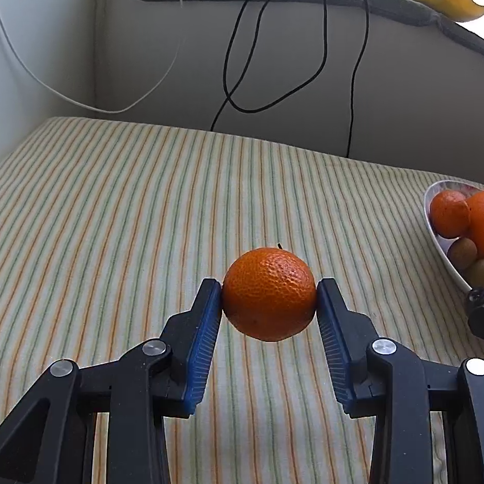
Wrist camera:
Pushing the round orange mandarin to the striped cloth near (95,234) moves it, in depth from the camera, farther
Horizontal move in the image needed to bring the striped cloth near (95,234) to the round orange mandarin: right.
